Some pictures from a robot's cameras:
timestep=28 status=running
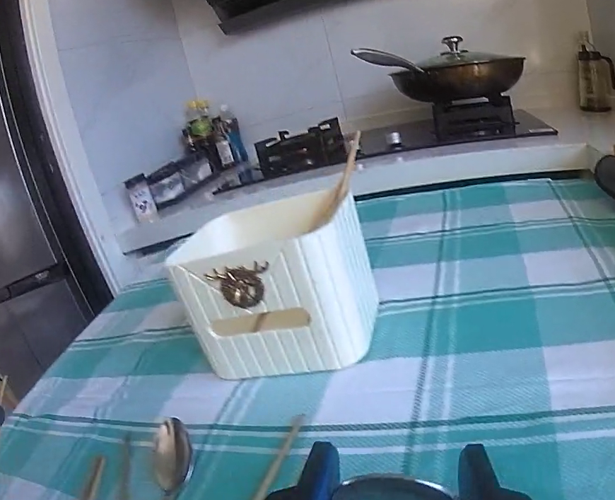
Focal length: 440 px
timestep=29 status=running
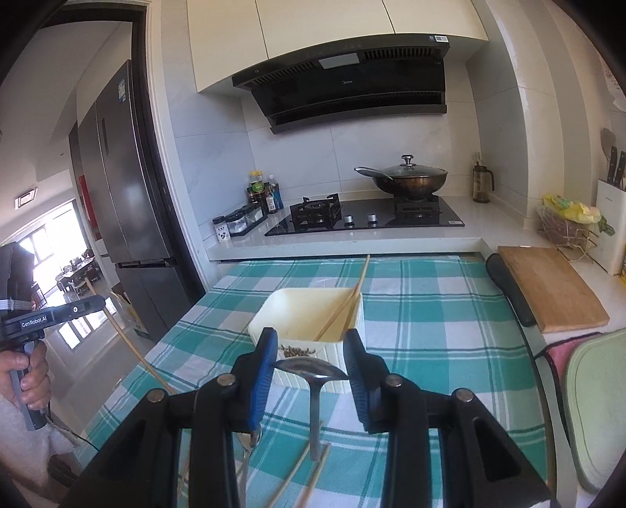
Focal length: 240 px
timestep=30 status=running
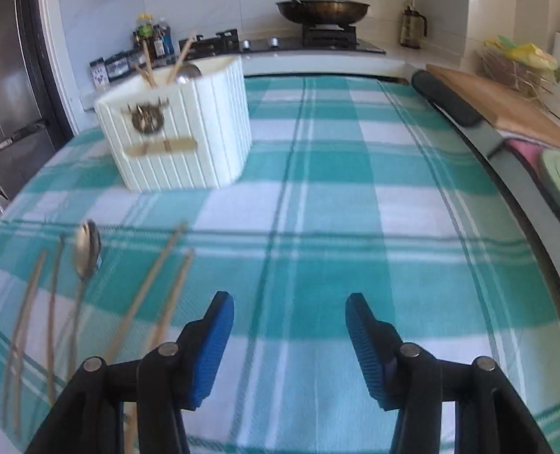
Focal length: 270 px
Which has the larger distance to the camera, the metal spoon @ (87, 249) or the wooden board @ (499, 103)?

the wooden board

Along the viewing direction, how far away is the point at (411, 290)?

18.5 cm

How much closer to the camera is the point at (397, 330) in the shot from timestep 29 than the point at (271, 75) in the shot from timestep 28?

88.5 cm

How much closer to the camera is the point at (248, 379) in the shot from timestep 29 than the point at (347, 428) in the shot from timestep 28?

22.0 cm

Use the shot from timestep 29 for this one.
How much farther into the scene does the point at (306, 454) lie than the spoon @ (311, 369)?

15.3 cm

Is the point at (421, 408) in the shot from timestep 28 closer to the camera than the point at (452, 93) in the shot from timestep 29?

yes

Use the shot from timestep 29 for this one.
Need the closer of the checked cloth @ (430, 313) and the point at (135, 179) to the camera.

the checked cloth @ (430, 313)

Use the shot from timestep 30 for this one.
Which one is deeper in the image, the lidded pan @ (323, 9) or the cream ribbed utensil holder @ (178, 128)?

the lidded pan

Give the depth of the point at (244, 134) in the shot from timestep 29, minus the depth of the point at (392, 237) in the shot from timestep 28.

57.8 cm

